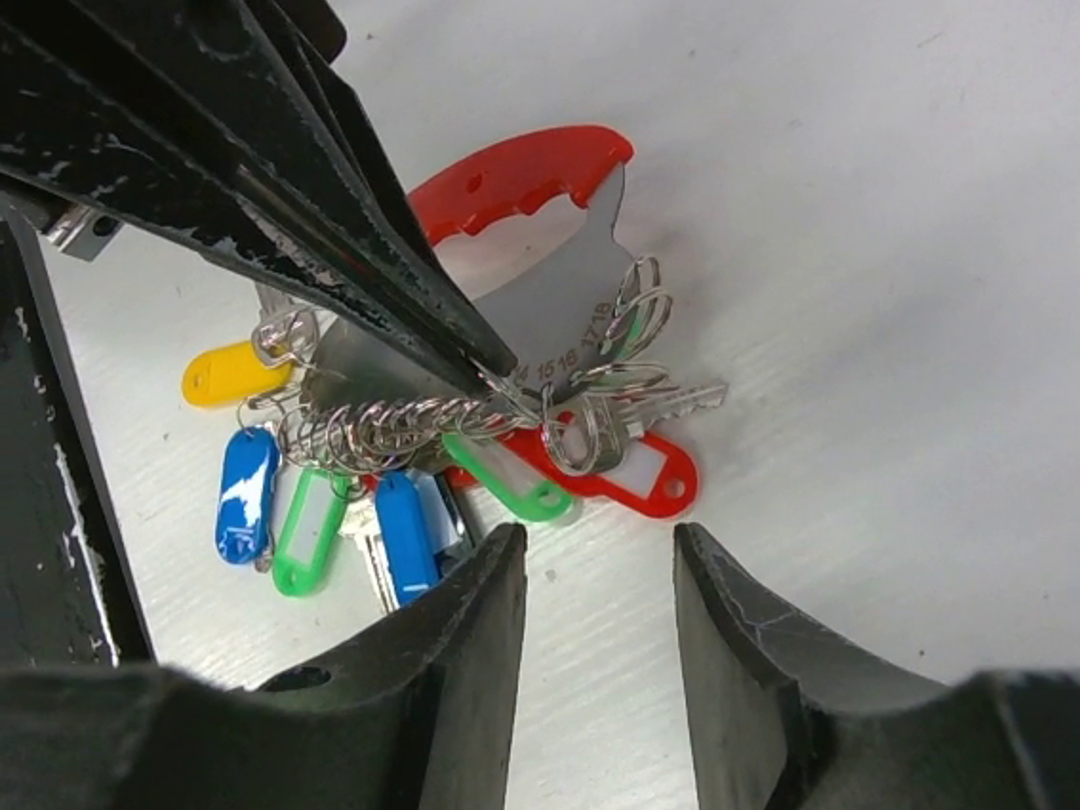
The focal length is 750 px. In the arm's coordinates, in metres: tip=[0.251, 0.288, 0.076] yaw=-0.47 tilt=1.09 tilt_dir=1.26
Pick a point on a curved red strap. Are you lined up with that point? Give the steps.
Curved red strap: pixel (509, 178)
Spot straight below the gripper: (672, 551)
Offset right in the image ≈ -0.036 m
Offset up in the image ≈ 0.102 m
Image right, in the arm's axes = (cos(yaw), sin(yaw)) = (cos(-0.47), sin(-0.47)) = (0.892, -0.453)
Image up, in the arm's axes = (-sin(yaw), cos(yaw)) = (0.453, 0.892)
Move = offset right · image right + offset up · image up = -0.036 · (0.892, -0.453) + 0.102 · (0.453, 0.892) = (0.014, 0.107) m
Target = tip + move = (0.251, 0.288) + (0.014, 0.107) = (0.265, 0.395) m
Distance to move = √(0.014² + 0.107²) = 0.108 m
Lined up (within 0.02 m)? 0.108 ≥ 0.02, so no
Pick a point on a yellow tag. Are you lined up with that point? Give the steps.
Yellow tag: pixel (225, 374)
Spot straight below the gripper: (672, 551)
Offset right in the image ≈ -0.166 m
Offset up in the image ≈ 0.067 m
Image right, in the arm's axes = (cos(yaw), sin(yaw)) = (cos(-0.47), sin(-0.47)) = (0.892, -0.453)
Image up, in the arm's axes = (-sin(yaw), cos(yaw)) = (0.453, 0.892)
Move = offset right · image right + offset up · image up = -0.166 · (0.892, -0.453) + 0.067 · (0.453, 0.892) = (-0.118, 0.135) m
Target = tip + move = (0.251, 0.288) + (-0.118, 0.135) = (0.133, 0.423) m
Distance to move = √((-0.118)² + 0.135²) = 0.179 m
Lined up (within 0.02 m)? 0.179 ≥ 0.02, so no
